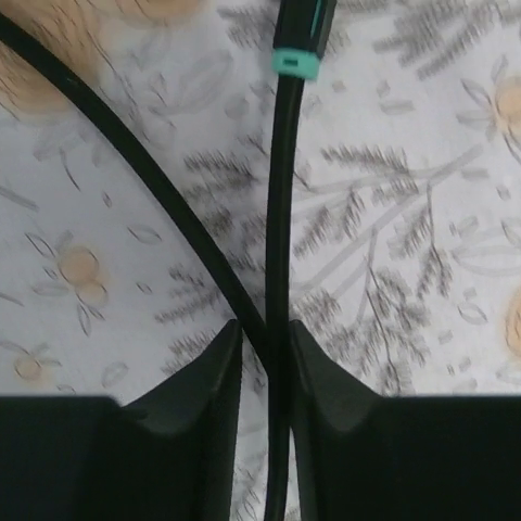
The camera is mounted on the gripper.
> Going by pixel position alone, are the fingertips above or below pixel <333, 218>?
Below
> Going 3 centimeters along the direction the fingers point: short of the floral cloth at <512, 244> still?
No
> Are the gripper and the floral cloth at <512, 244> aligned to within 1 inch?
No
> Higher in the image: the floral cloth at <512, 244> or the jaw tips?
The floral cloth at <512, 244>
